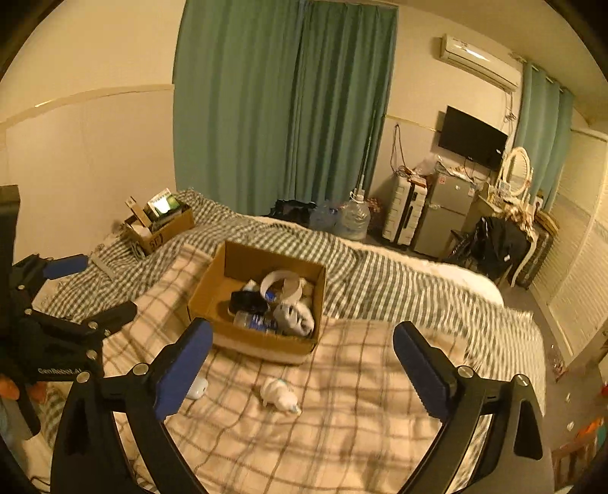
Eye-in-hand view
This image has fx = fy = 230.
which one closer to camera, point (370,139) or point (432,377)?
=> point (432,377)
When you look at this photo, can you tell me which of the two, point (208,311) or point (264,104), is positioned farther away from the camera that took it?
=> point (264,104)
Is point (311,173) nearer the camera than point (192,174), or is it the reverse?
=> point (192,174)
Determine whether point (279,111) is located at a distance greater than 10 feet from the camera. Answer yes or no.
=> no
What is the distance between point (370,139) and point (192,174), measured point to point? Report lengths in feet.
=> 5.7
